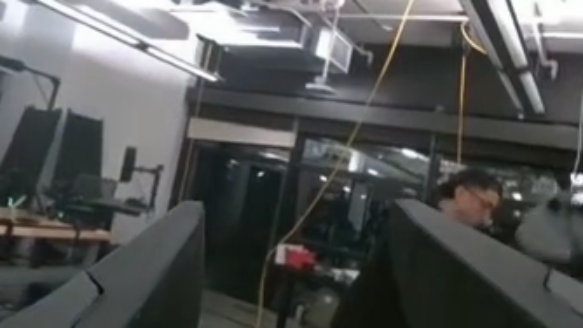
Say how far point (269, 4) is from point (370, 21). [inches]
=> It comes to 45.0 inches.
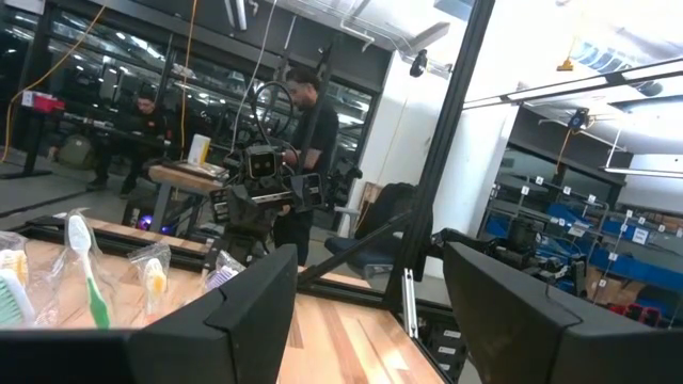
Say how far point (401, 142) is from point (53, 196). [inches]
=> It comes to 160.3 inches.
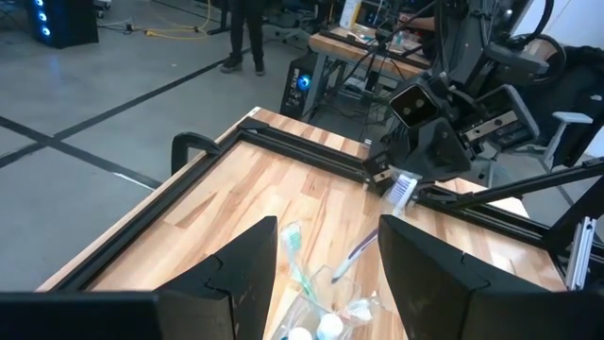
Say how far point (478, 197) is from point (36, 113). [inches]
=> It comes to 103.9 inches.
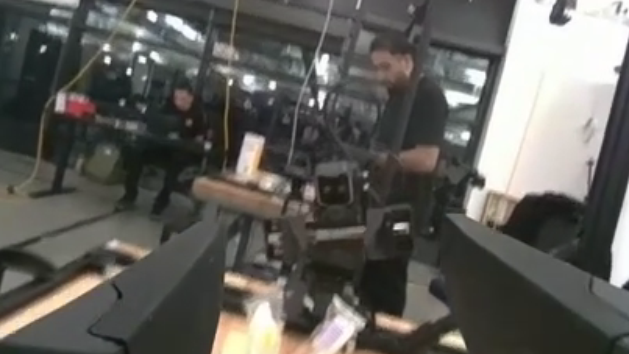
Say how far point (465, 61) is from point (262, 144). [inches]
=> It comes to 115.2 inches.
